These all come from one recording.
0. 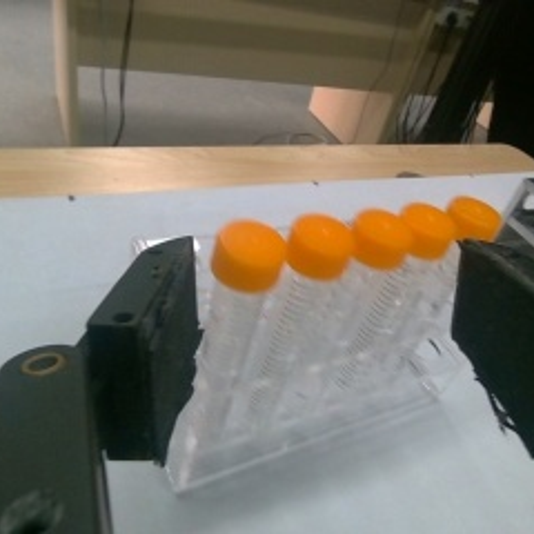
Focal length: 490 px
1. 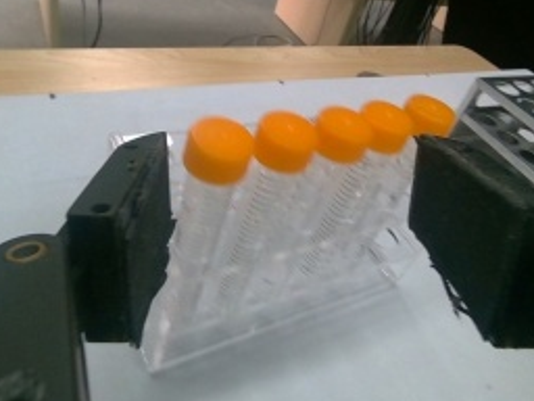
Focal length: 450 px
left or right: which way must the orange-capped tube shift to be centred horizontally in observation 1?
left

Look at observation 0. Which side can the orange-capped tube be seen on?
right

